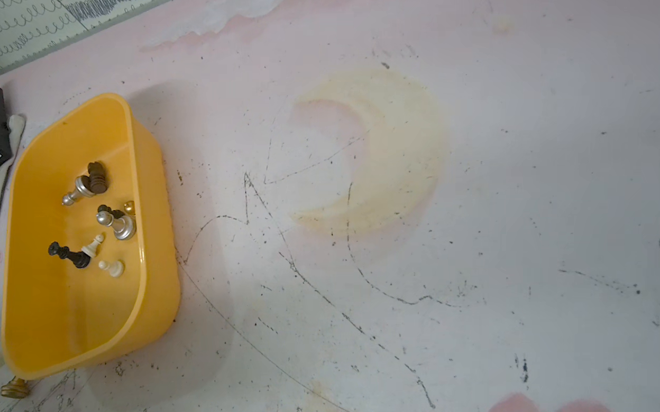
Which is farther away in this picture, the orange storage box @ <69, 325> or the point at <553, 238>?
the orange storage box @ <69, 325>
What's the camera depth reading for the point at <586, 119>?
286 millimeters
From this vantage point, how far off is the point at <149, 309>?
250 millimeters
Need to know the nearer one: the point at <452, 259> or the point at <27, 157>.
the point at <452, 259>
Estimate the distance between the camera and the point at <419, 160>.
303 millimeters
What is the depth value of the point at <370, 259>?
282 millimeters
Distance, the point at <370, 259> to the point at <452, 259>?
56 millimeters
